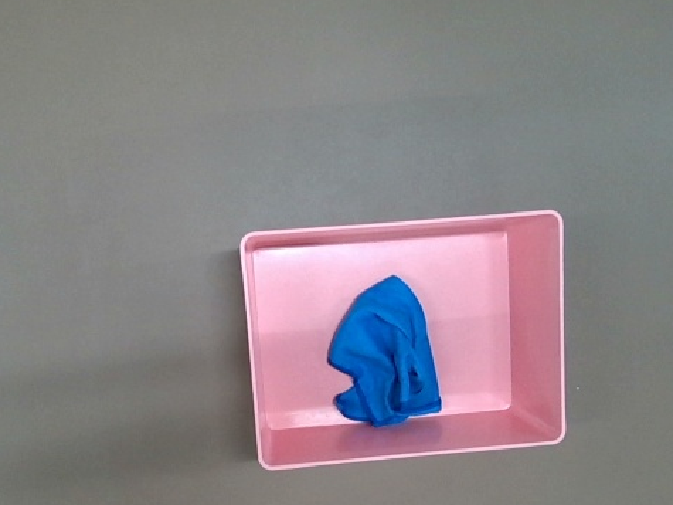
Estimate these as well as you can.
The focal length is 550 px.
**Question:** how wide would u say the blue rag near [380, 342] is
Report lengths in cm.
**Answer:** 11.6

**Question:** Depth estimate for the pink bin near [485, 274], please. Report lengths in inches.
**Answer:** 25.3

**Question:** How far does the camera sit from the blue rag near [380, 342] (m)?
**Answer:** 0.619

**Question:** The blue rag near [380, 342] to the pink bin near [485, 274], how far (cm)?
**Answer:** 15.3

